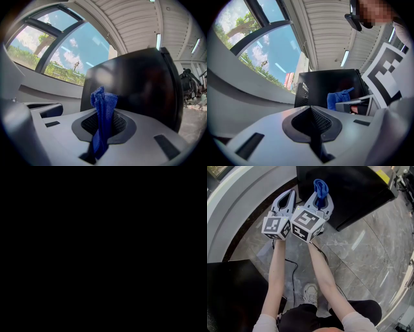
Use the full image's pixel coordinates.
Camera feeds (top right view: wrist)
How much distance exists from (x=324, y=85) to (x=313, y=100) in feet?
0.279

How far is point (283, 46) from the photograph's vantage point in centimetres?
79.4

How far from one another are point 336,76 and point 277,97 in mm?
356

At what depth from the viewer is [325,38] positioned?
5.841ft

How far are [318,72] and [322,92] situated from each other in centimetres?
11.2

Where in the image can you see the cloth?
(339, 100)

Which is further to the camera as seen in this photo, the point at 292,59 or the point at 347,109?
the point at 292,59

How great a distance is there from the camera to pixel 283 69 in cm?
85.6

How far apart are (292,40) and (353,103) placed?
1.647m

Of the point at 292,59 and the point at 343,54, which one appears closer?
the point at 292,59

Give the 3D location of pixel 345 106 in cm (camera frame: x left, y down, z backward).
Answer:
(-8.7, 6.0, -9.8)

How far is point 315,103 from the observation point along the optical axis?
204mm

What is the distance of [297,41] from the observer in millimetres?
1286

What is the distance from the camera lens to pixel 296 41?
1271 mm

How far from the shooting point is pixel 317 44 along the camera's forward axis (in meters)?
2.112

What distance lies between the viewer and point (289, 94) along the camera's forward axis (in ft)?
1.232

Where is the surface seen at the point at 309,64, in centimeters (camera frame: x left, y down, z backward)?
(1.0, -92.7, -240.8)

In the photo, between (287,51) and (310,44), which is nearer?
(287,51)
